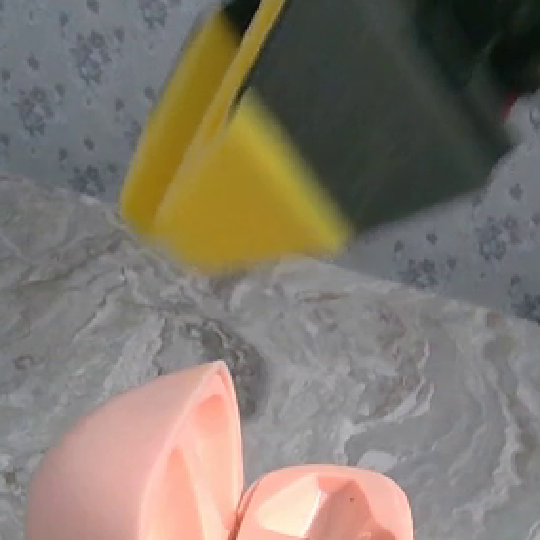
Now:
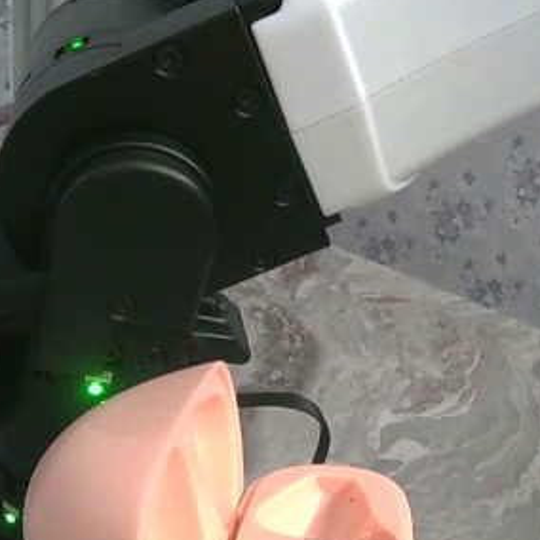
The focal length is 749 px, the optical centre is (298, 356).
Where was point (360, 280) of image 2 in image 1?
[293, 278]
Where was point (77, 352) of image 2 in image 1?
moved
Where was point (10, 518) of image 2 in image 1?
out of view
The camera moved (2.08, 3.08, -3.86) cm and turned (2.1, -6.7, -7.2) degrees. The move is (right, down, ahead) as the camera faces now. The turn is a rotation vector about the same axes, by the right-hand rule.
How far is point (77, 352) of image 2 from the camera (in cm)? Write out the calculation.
Same point in image 1: it moved, so can't triangulate
Estimated depth ≈ 16.9 cm
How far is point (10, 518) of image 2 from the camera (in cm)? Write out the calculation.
Same point in image 1: out of view, so can't triangulate
Estimated depth ≈ 22.4 cm
